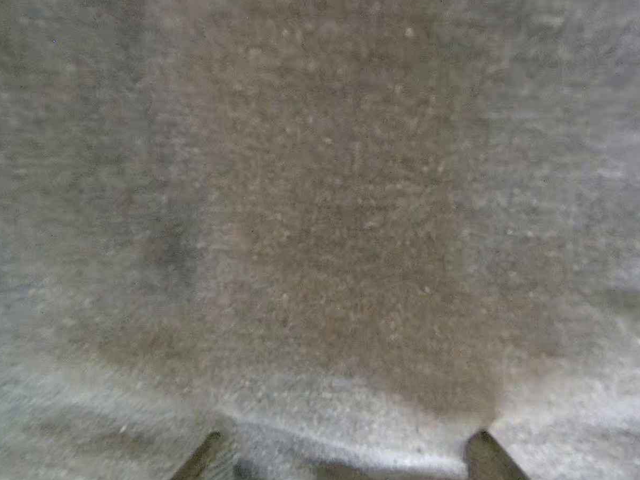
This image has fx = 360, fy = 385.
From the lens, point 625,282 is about 2.8 in away.
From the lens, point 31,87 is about 3.0 in away.
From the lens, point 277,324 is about 3.5 in away.
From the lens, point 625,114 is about 2.4 in away.
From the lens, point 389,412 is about 3.5 in away.
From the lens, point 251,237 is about 3.3 in away.
